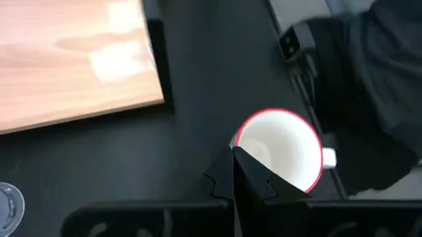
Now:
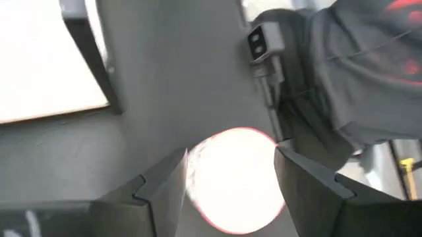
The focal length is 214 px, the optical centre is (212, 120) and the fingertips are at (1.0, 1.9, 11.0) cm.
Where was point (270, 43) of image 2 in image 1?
[301, 43]
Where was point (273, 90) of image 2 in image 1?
[309, 86]
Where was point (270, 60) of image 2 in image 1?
[303, 59]
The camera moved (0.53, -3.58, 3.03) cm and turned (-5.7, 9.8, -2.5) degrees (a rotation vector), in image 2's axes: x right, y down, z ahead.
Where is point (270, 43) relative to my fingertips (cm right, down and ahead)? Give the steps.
In image 1: (301, 43)
Lens distortion: small
Corrected for the turn = (301, 43) rotated by (5.7, -9.8, 2.5) degrees = (267, 26)
Shift in y = 26 − 43 = -17 px
Pixels from centre = 26 − 120 = -94 px
Depth = (focal length × move down − pixels from centre × move ahead) / shift = (214 × (-3.58) − (-94) × 3.03) / (-17) = (-766.12 − (-284.82)) / (-17) = -481.3 / (-17) = 28.3 cm
Right of the camera = (x − centre x) × depth / focal length = (270 − 212) × 28.3 / 214 = 7.7 cm
Down from the camera = (y − centre y) × depth / focal length = (43 − 120) × 28.3 / 214 = -10.2 cm
From the fingertips = (right, down, depth) − fingertips = (7.7, -10.2, 28.3) − (1.0, 1.9, 11.0) = (6.7, -12.1, 17.3) cm
Between the fingers? no
